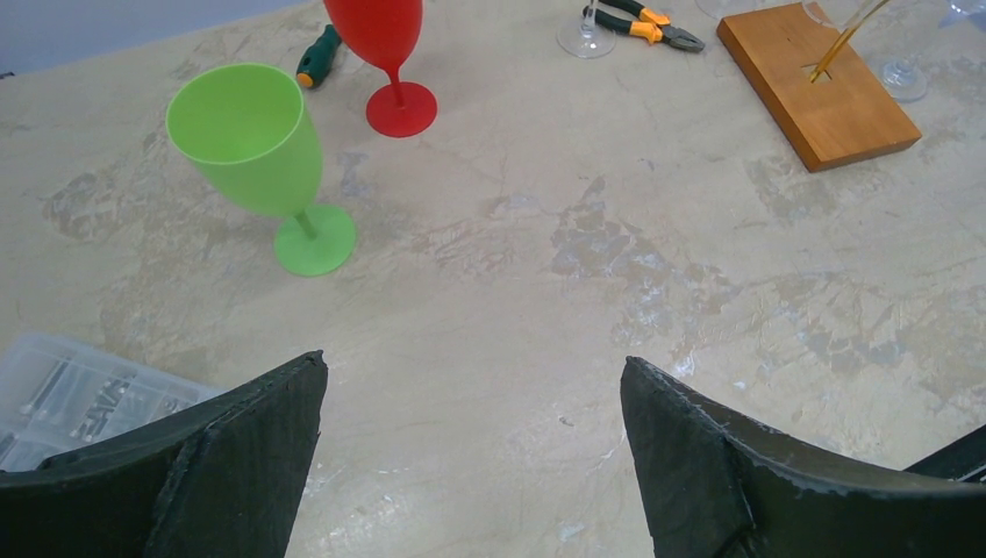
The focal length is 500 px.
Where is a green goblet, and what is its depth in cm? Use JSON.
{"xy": [241, 128], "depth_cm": 35.7}
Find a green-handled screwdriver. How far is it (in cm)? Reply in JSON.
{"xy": [320, 55], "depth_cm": 52.5}
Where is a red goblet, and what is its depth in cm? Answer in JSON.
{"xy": [378, 26], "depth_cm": 39.0}
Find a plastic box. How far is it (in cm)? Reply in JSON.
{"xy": [80, 395], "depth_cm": 38.6}
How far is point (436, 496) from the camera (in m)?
0.37
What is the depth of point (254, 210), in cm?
35.1
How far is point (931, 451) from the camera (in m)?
0.40
